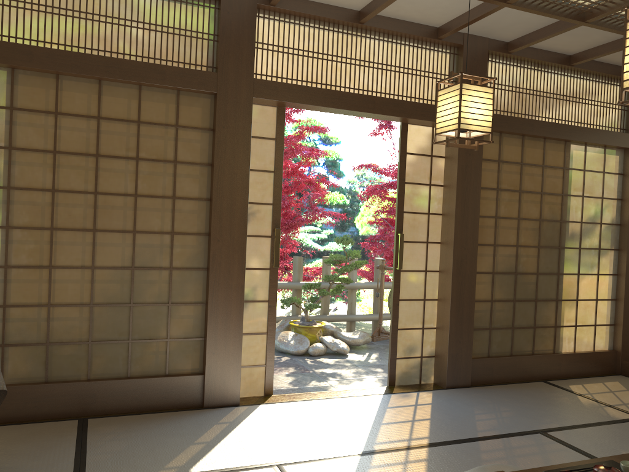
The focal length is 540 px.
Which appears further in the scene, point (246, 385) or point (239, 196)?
point (246, 385)

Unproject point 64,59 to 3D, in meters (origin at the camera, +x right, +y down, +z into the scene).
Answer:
(-1.59, -1.12, 3.45)

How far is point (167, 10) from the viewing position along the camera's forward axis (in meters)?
3.76

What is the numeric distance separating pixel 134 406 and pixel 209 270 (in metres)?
1.05

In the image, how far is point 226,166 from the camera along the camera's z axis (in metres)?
3.86

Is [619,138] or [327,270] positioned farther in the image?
[327,270]

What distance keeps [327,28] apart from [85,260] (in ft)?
8.10

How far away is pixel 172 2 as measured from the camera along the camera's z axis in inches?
148

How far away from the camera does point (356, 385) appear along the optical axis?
194 inches

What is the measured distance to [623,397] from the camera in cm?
458

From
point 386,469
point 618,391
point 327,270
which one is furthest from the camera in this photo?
point 327,270

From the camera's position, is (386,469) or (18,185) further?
(18,185)

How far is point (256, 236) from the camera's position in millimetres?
4156

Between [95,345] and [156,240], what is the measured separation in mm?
807

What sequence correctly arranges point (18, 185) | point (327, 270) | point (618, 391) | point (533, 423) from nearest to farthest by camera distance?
point (18, 185), point (533, 423), point (618, 391), point (327, 270)

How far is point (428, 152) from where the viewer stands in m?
4.70

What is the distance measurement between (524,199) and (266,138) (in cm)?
246

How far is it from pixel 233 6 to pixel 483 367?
3.58 m

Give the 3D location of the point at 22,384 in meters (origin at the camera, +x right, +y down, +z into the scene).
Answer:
(-1.87, 0.95, 3.49)

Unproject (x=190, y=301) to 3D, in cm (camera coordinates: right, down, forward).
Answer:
(-89, 47, 388)

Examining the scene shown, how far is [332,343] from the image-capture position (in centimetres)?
606

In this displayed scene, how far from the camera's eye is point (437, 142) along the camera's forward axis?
9.88 ft

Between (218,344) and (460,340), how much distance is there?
6.82ft
